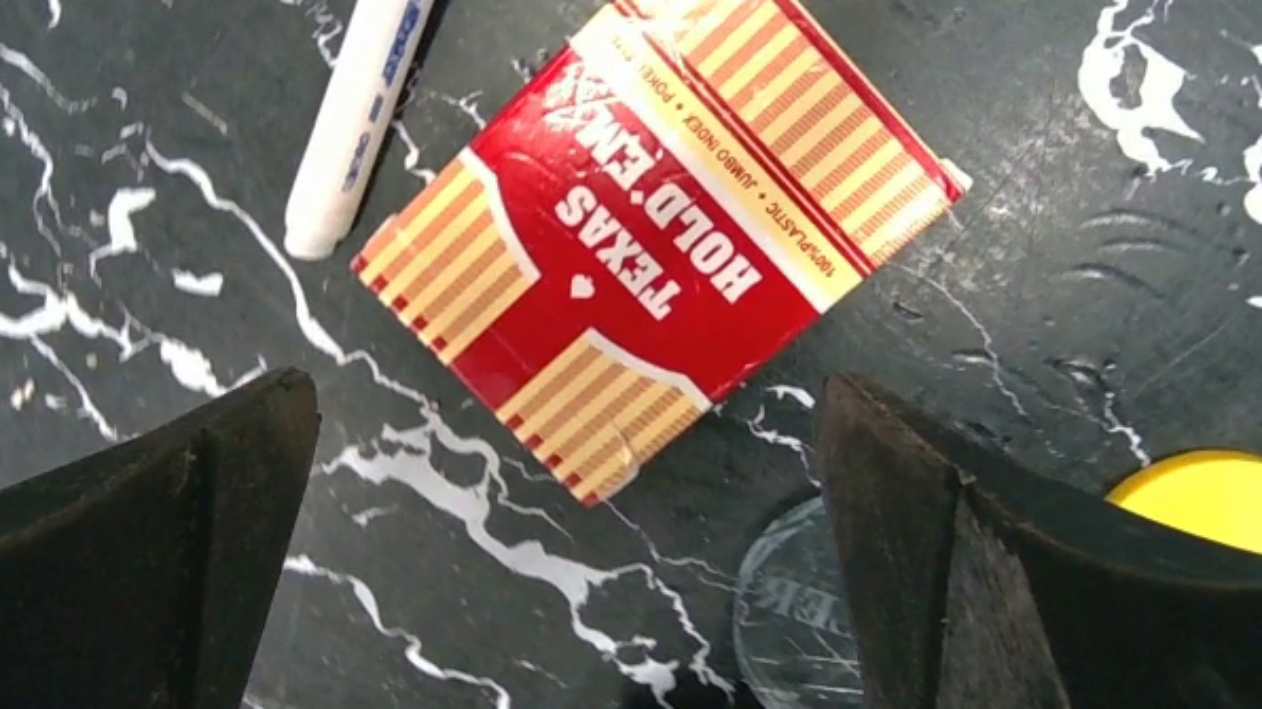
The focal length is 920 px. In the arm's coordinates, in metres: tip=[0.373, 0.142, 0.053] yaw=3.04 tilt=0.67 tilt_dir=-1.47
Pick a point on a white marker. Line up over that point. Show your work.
White marker: at (327, 168)
Where the gripper would land: (579, 357)
Error right in the picture ≈ -0.050 m
Error up in the picture ≈ 0.033 m
Picture right, in the arm's axes = (cos(yaw), sin(yaw)) = (cos(3.04), sin(3.04)) = (-0.995, 0.101)
Picture up, in the arm's axes = (-sin(yaw), cos(yaw)) = (-0.101, -0.995)
Move = error right × picture right + error up × picture up = -0.050 × (-0.995, 0.101) + 0.033 × (-0.101, -0.995) = (0.046, -0.038) m
New position = tip + move = (0.373, 0.142) + (0.046, -0.038) = (0.419, 0.104) m
Length of the move = √(0.046² + (-0.038)²) = 0.060 m
Lined up before the move (within 0.02 m)? 0.060 ≥ 0.02, so no
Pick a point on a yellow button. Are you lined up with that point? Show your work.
Yellow button: at (1224, 496)
Where the gripper would land: (579, 357)
Error right in the picture ≈ 0.124 m
Error up in the picture ≈ -0.029 m
Picture right, in the arm's axes = (cos(yaw), sin(yaw)) = (cos(3.04), sin(3.04)) = (-0.995, 0.101)
Picture up, in the arm's axes = (-sin(yaw), cos(yaw)) = (-0.101, -0.995)
Move = error right × picture right + error up × picture up = 0.124 × (-0.995, 0.101) + (-0.029) × (-0.101, -0.995) = (-0.120, 0.041) m
New position = tip + move = (0.373, 0.142) + (-0.120, 0.041) = (0.253, 0.183) m
Length of the move = √((-0.120)² + 0.041²) = 0.127 m
Lined up (within 0.02 m)? 0.127 ≥ 0.02, so no
